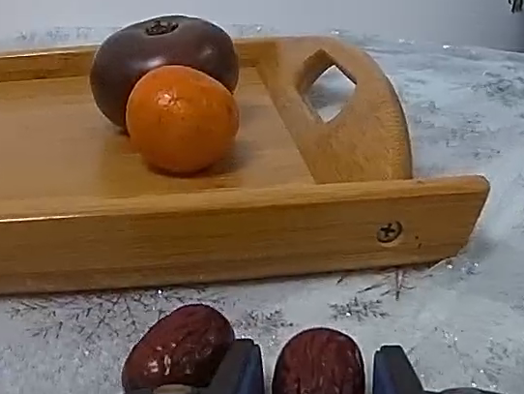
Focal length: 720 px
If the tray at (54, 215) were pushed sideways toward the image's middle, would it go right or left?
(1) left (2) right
(2)
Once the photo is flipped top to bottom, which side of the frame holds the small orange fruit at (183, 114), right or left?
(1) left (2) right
(1)
